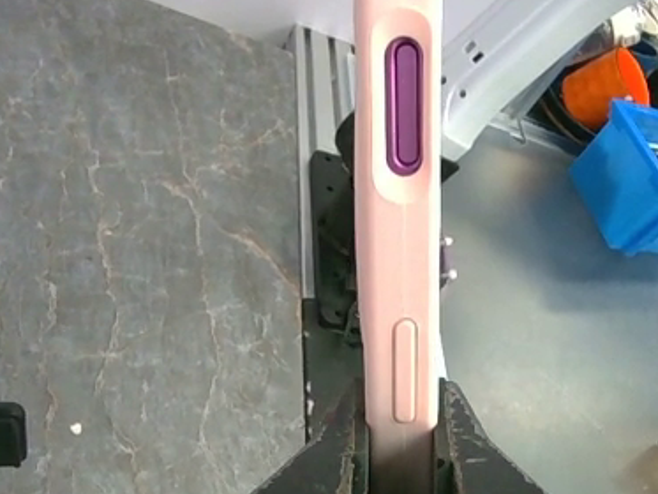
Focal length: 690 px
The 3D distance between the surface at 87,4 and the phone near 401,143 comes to 663 millimetres.
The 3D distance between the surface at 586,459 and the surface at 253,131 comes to 432 millimetres.
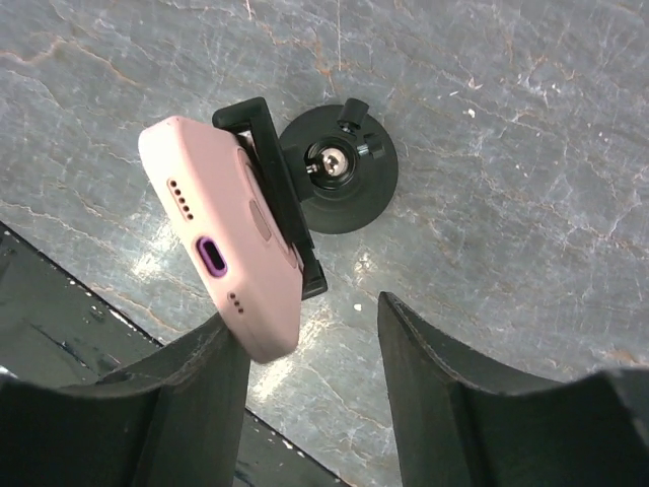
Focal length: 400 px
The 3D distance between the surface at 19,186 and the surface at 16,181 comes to 5 millimetres.
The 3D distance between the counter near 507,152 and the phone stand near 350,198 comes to 147 millimetres.
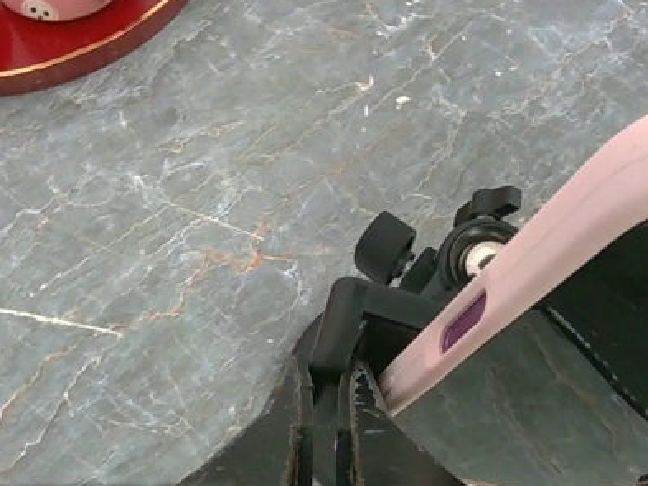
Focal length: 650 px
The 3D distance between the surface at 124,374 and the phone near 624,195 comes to 296 millimetres.
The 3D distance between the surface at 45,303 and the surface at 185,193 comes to 94 millimetres.
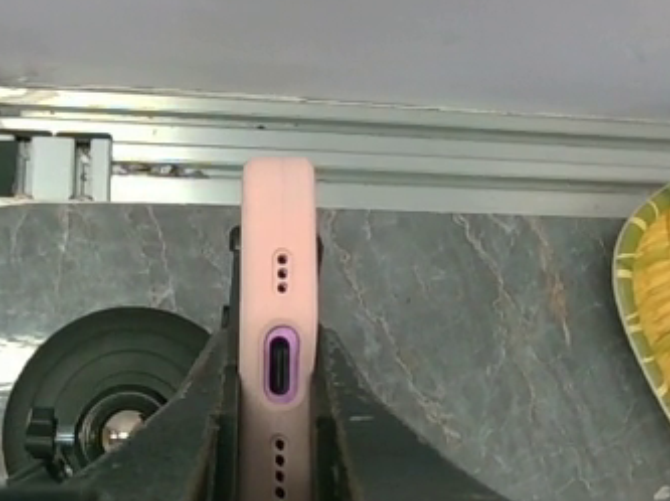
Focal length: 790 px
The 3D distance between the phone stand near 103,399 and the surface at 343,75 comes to 214 millimetres.
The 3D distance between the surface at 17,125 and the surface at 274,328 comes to 324 millimetres.
